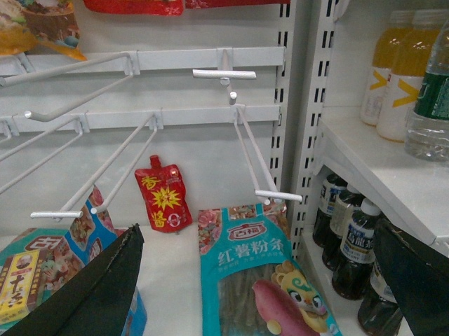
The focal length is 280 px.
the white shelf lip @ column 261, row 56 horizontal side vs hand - right
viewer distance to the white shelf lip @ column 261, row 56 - 463 millimetres
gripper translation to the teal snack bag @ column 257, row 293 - right: 34 millimetres; down: 305 millimetres; forward: 204 millimetres
